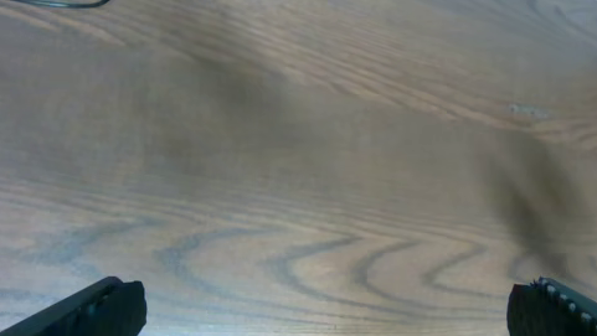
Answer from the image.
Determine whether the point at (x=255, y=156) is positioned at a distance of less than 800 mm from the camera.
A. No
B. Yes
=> B
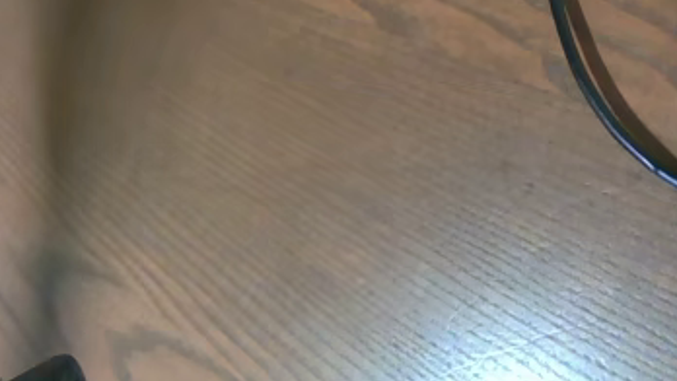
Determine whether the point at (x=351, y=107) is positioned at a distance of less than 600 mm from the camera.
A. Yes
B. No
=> A
